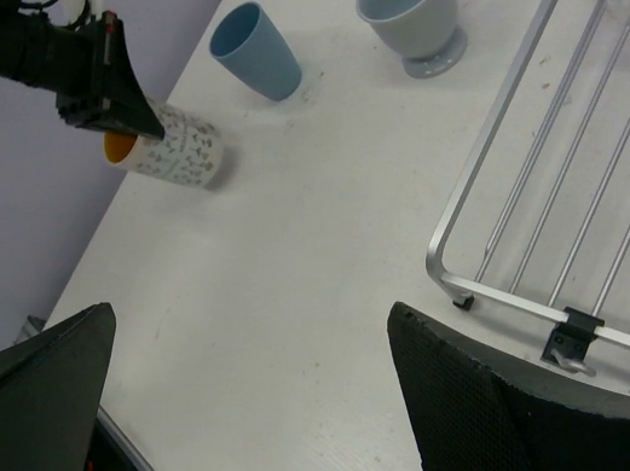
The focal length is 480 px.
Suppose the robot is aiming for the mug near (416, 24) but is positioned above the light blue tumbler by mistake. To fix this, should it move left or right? right
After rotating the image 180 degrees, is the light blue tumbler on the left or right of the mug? right
